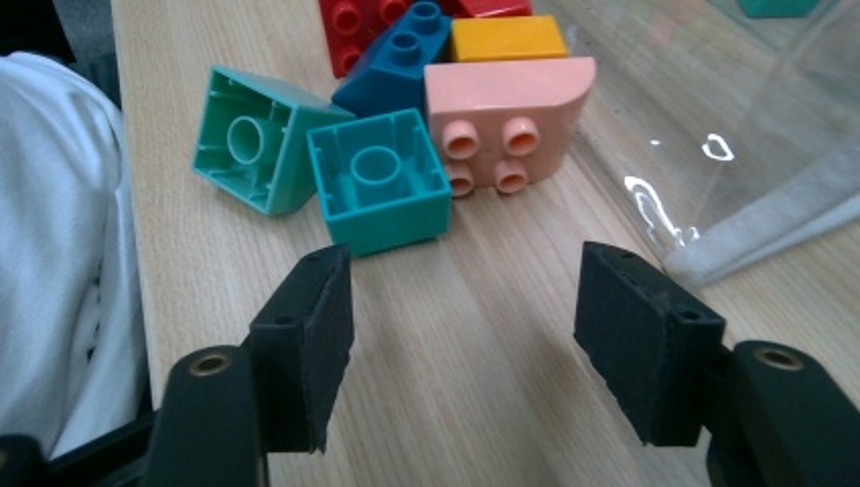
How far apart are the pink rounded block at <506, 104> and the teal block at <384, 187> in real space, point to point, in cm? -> roughly 3.8 cm
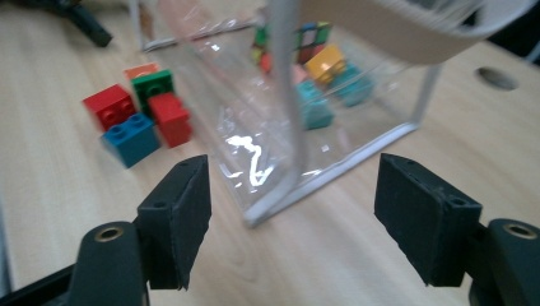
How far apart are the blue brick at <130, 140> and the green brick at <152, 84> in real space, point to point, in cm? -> roughly 5.0 cm
